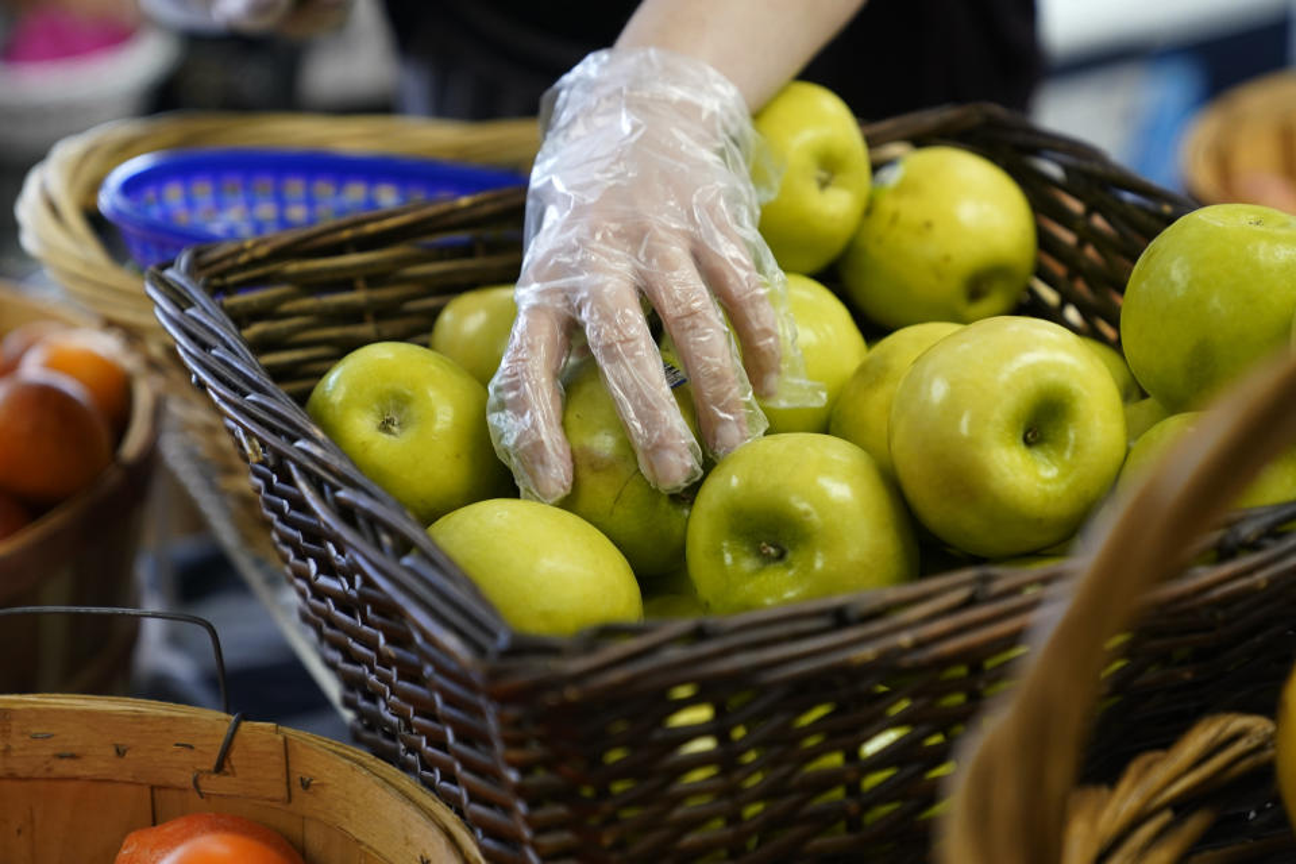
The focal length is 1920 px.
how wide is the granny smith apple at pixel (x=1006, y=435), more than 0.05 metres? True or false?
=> true
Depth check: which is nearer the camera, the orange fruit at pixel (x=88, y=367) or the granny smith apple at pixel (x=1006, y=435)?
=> the granny smith apple
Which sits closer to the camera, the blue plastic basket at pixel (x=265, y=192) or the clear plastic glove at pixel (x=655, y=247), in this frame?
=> the clear plastic glove
